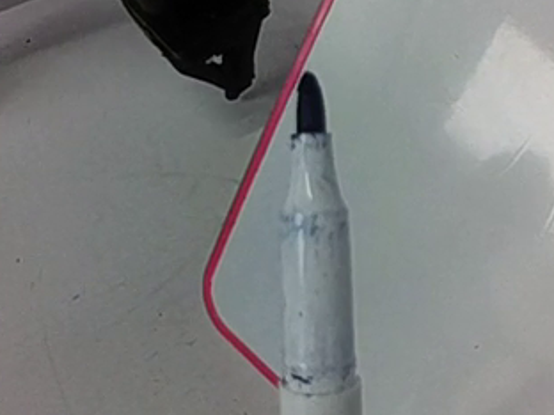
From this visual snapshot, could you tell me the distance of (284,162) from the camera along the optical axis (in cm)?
27.5

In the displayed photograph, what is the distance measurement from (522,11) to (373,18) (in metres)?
0.063

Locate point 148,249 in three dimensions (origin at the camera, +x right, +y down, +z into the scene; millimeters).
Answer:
(-81, 26, 380)

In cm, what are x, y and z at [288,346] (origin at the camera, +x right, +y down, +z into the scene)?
(0.1, 1.6, 7.1)

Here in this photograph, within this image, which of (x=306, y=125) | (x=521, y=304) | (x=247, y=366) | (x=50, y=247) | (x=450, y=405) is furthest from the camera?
(x=50, y=247)

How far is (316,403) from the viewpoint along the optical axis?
0.228ft

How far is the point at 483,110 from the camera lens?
8.48 inches

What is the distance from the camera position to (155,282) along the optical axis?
0.364 meters

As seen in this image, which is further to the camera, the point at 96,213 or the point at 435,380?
the point at 96,213

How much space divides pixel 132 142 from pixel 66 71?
121 mm

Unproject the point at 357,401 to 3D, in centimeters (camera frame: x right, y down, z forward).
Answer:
(1.0, 2.4, 7.2)

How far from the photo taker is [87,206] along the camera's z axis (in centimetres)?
40.5

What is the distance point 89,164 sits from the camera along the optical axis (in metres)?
0.430

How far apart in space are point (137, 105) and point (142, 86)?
0.077 feet

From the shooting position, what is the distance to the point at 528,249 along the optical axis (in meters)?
0.209

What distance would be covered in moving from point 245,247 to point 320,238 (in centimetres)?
22.8

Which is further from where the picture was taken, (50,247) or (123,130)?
(123,130)

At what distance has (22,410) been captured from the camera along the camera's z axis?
1.036ft

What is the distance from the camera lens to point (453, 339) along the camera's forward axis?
23.1 centimetres

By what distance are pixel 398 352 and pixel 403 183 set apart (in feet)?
0.232

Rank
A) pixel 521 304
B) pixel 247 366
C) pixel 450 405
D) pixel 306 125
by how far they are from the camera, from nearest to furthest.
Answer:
pixel 306 125 < pixel 521 304 < pixel 450 405 < pixel 247 366

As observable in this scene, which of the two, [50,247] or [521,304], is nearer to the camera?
[521,304]

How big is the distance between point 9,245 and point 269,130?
0.217m
